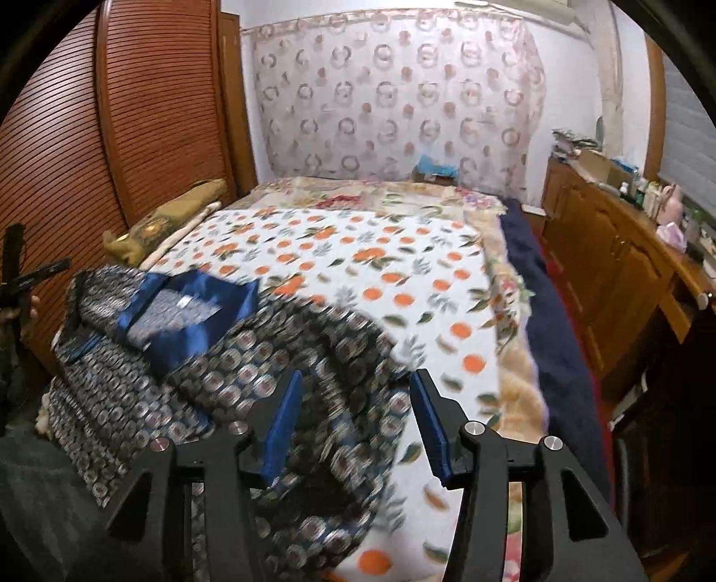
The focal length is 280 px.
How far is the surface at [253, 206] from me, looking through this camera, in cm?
113.8 cm
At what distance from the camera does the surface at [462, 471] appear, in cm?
6.2 cm
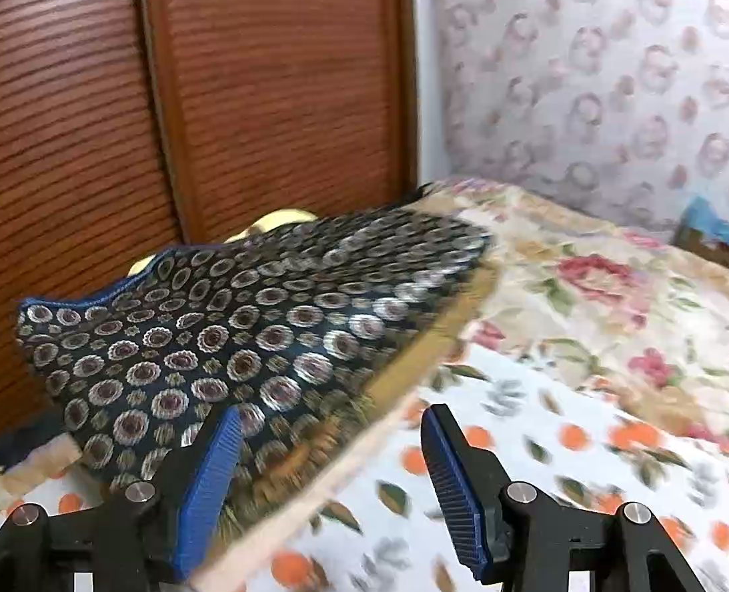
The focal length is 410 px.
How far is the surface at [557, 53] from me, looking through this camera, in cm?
118.8 cm
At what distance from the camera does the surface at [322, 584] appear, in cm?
15.6 cm
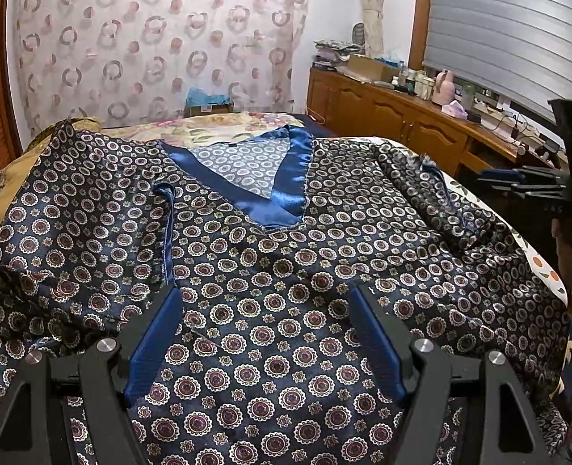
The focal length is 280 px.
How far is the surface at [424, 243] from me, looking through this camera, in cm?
26.5 cm
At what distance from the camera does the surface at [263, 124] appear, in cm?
127.0 cm
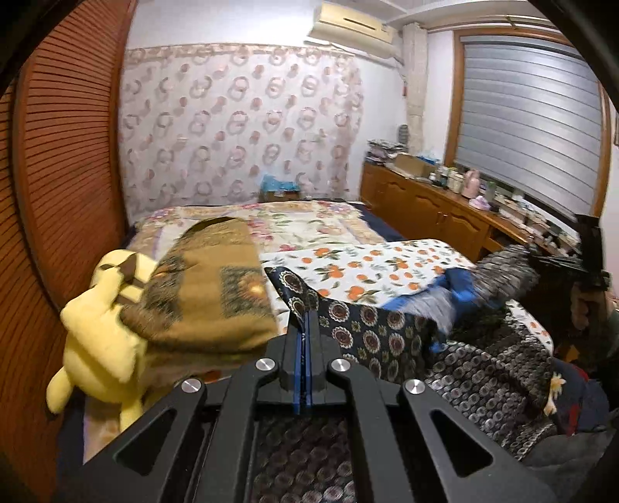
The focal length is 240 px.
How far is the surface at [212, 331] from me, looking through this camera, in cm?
23.3 cm
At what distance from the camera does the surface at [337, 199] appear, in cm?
231.8 cm
